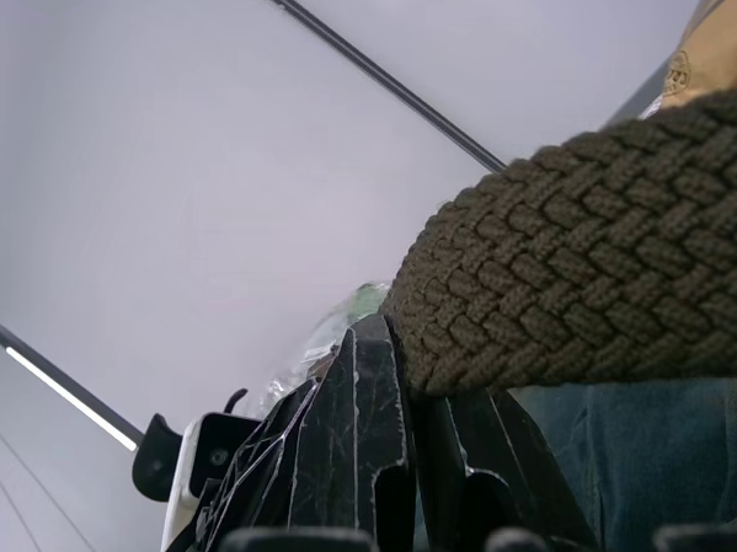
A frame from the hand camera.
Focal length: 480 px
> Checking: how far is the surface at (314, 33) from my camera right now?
The camera is 33.5 in from the surface at (314, 33).
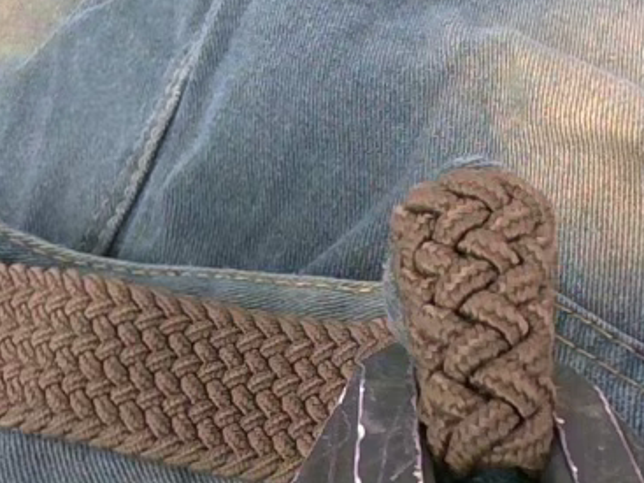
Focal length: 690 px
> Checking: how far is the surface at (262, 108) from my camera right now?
The camera is 6.1 in from the surface at (262, 108).
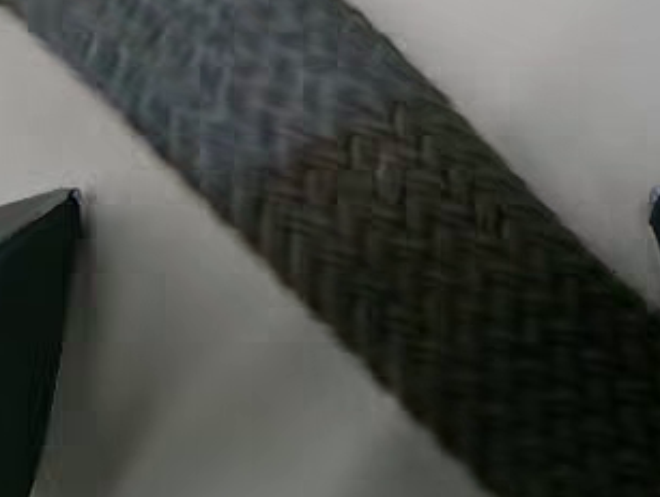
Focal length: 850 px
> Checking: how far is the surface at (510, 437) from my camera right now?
The camera is 3.3 in from the surface at (510, 437).
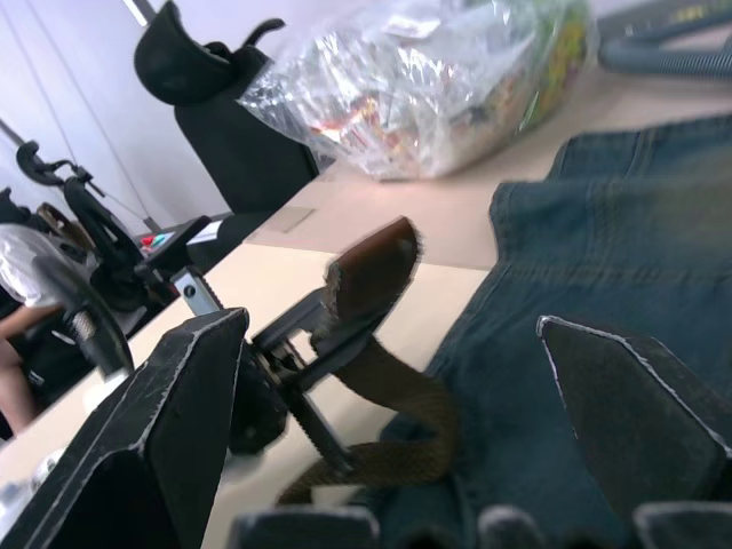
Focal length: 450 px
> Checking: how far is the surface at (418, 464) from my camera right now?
The camera is 8.2 in from the surface at (418, 464).
